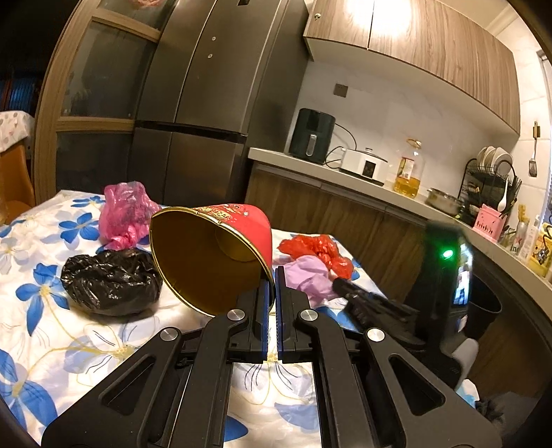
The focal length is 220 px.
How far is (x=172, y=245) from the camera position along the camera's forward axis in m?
0.14

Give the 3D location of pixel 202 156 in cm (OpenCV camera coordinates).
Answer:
(-31.4, -28.9, 85.3)

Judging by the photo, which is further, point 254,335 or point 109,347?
point 109,347

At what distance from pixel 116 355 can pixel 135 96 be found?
1.39 m

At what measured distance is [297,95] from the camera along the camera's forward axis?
1.26m

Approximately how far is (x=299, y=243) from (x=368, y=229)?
629 millimetres

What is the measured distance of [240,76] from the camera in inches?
27.99

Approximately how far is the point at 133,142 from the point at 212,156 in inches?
23.04

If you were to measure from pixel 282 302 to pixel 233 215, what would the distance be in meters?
0.06

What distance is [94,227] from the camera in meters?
0.27

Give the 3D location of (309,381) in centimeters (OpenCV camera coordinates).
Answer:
(3.2, 14.8, 15.9)

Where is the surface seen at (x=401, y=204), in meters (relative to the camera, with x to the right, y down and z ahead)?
(0.524, -0.079, 0.785)

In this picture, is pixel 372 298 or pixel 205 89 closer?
pixel 372 298

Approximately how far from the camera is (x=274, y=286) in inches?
4.42

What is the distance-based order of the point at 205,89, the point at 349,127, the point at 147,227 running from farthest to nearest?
the point at 349,127 > the point at 205,89 > the point at 147,227

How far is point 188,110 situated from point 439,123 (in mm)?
1578

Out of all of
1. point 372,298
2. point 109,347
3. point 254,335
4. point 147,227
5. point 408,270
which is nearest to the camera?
point 254,335

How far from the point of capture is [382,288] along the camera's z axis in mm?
918

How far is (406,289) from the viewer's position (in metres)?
0.88

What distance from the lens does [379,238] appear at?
86.3 cm

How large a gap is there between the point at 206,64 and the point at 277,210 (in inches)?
30.10

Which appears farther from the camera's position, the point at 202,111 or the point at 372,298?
the point at 202,111

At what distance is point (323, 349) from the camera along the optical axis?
0.06 m
